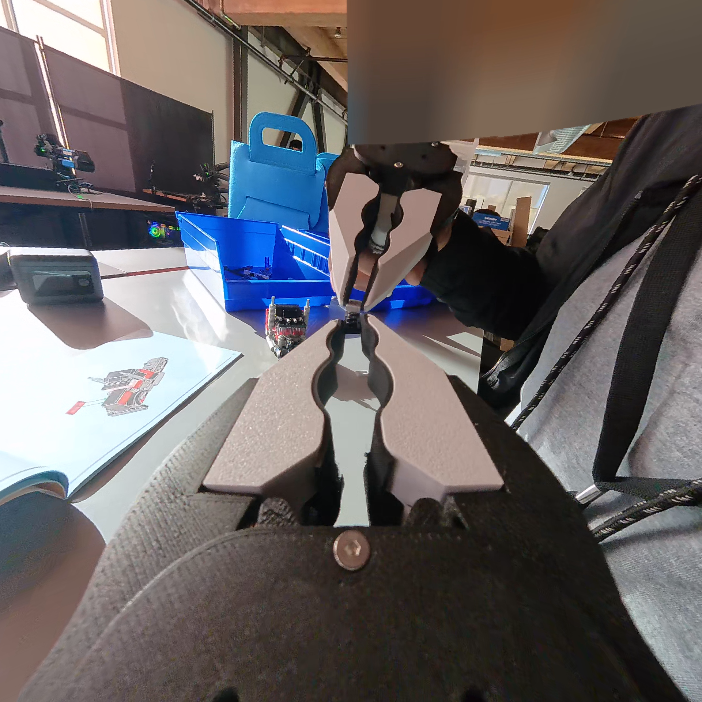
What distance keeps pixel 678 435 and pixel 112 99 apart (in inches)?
188.70

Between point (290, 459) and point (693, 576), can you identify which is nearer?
point (290, 459)

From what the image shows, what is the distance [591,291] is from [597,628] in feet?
0.81

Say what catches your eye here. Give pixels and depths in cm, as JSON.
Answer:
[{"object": "blue felt bag", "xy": [281, 178], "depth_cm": 72.0}, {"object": "open instruction booklet", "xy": [114, 387], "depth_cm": 25.2}, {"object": "grey table", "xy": [197, 300], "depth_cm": 46.4}]

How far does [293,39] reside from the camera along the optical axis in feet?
15.51

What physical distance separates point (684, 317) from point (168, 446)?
0.32 metres

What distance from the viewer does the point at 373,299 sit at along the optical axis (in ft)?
0.53

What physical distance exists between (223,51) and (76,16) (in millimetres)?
1812

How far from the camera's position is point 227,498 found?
0.06 m

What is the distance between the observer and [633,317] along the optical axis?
167 millimetres

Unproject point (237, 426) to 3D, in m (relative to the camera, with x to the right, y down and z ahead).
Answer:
(-0.030, 0.020, 0.078)

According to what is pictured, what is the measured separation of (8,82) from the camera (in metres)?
2.46

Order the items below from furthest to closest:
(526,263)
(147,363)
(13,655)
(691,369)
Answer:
(526,263), (147,363), (691,369), (13,655)

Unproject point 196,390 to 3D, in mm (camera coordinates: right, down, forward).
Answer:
(-141, 36, 269)

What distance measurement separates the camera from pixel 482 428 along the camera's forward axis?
7.8 centimetres

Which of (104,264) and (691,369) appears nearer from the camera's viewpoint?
(691,369)

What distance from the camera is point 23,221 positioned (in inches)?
67.70

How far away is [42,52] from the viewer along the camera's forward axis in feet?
8.46
